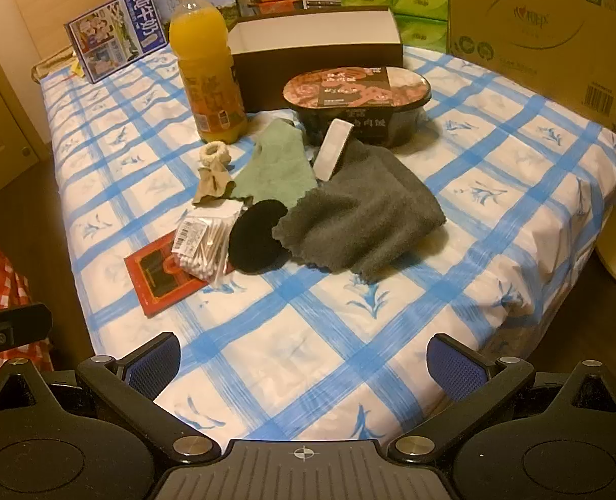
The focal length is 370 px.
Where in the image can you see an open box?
[319,47]

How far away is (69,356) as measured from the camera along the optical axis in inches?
37.19

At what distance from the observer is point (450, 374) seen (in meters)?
0.112

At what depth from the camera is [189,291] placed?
421 millimetres

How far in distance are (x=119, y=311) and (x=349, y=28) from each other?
0.710 meters

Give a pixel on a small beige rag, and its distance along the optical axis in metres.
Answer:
[212, 186], 0.490 metres

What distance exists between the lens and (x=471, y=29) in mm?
639

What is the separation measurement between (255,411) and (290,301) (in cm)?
12.2

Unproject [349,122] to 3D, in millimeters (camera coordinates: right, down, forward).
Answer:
(57, -175, 501)

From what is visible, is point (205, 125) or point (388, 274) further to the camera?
point (205, 125)

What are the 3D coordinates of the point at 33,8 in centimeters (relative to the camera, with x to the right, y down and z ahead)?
(-128.5, -113.4, 115.3)

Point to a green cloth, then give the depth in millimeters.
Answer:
[276,168], 463 millimeters

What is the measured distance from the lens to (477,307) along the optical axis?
35.9 centimetres

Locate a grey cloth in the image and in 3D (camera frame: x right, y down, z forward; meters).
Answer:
(365, 220), at (0.062, -0.032, 0.406)

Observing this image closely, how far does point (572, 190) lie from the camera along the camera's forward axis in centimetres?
43.2

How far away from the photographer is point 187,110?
27.81 inches

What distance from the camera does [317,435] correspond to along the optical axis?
30.6cm

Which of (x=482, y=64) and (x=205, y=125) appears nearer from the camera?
(x=205, y=125)

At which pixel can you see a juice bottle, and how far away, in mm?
[205,67], 502 mm

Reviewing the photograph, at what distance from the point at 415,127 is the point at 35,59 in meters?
1.866

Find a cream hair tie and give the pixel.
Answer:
(216, 152)

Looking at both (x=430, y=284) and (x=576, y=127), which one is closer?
(x=430, y=284)

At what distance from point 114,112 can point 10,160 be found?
1413mm
